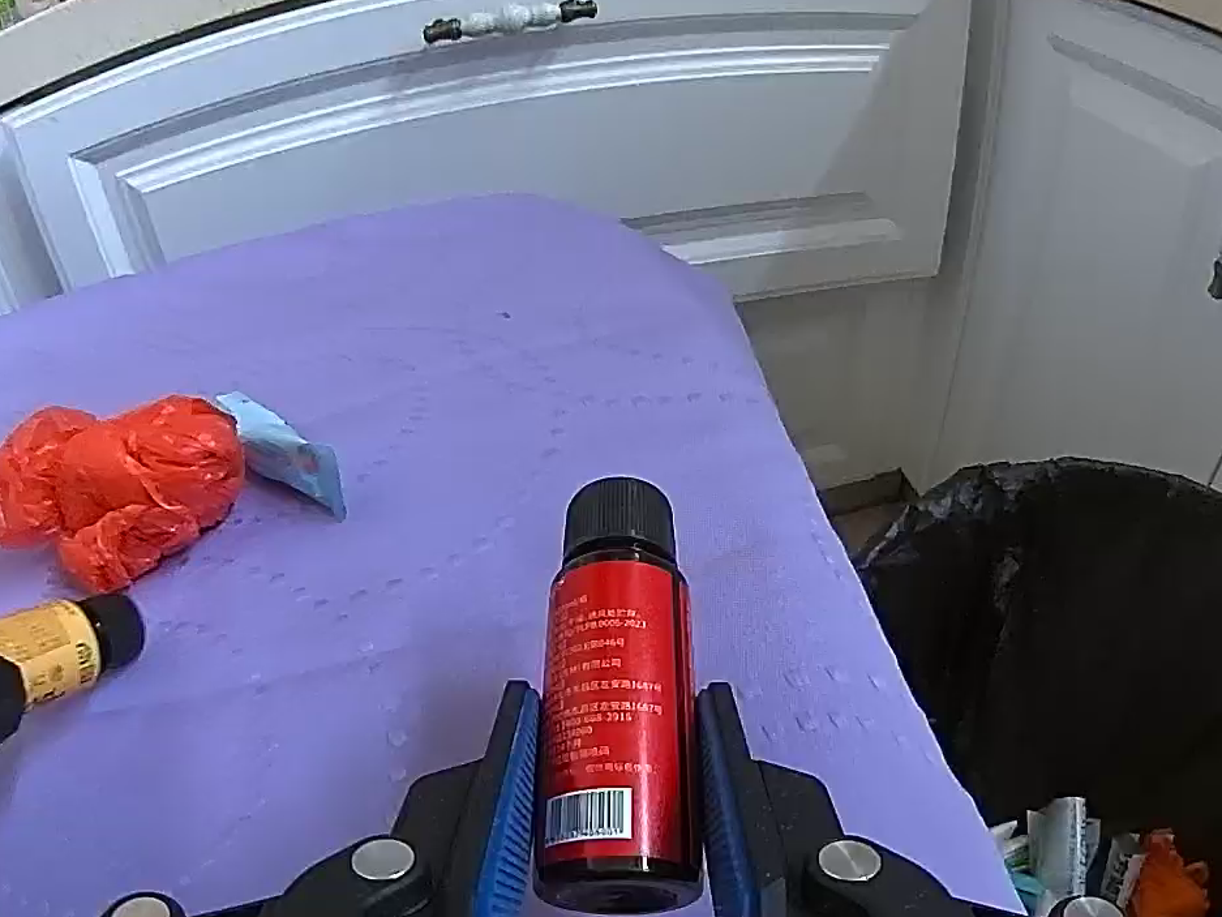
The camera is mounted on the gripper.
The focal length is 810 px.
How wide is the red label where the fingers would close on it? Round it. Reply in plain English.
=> Edge to edge, the red label spans 2 cm.
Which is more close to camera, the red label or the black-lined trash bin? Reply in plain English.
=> Of the two, the red label and the black-lined trash bin, the one nearest the camera is the red label.
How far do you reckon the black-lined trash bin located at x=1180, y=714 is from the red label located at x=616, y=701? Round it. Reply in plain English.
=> Taking depth into account, the black-lined trash bin and the red label are 36 cm apart.
